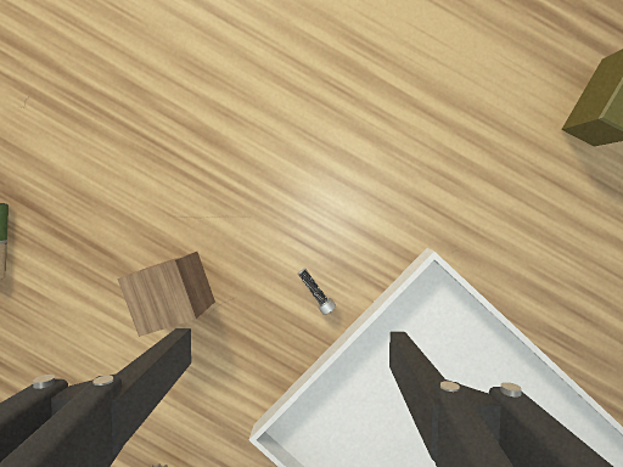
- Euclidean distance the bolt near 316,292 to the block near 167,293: 3.1 inches
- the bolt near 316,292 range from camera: 8.3 inches
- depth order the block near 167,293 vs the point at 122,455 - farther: the point at 122,455
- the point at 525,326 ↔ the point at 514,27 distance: 6.4 inches
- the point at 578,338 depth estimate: 8.3 inches
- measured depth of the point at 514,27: 7.8 inches
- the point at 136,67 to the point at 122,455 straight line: 9.2 inches
